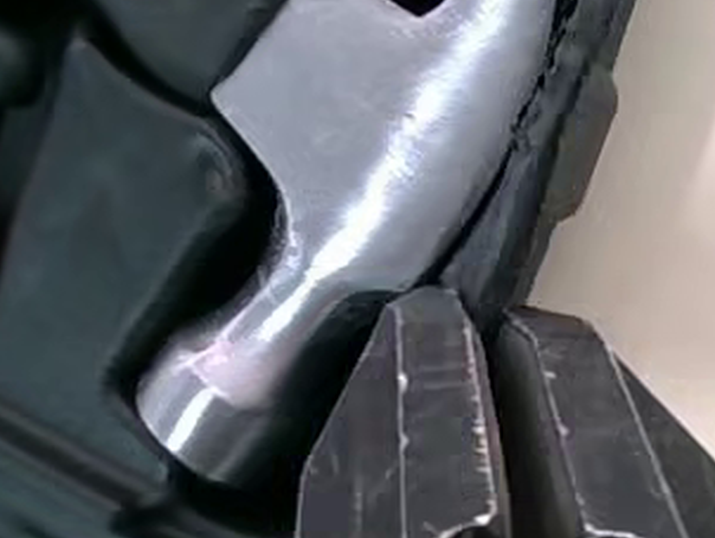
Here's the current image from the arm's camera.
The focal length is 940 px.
**Depth to pixel <202, 479>, please. (Unit: centimetres)**
12.3cm

**depth from camera for pixel <24, 304>
(Unit: centimetres)**
13.5cm

**What's the distance from my viewpoint to pixel <540, 36> in centimetres?**
10.2cm

**Need to know how much deeper pixel <126, 22> is than pixel <531, 387>. (Unit: centimetres)**
4.8cm

